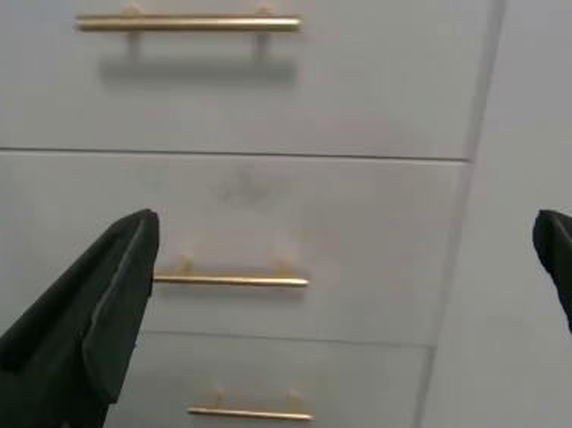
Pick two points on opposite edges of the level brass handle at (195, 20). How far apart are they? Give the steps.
Physical size ≈ 15.9 cm
Edges: (77, 19), (301, 21)
Size in the image = √((301 − 77)² + (21 − 19)²) = 224 px
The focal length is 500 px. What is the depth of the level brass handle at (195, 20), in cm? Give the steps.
Depth = focal length × physical size ÷ size in the image = 500 × 15.9 ÷ 224 = 35.5 cm
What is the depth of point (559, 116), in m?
0.408
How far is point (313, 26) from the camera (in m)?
0.368
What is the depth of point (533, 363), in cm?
62.8
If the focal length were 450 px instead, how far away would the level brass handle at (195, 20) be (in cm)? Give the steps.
Depth = focal length × physical size ÷ size in the image = 450 × 15.9 ÷ 224 = 31.9 cm
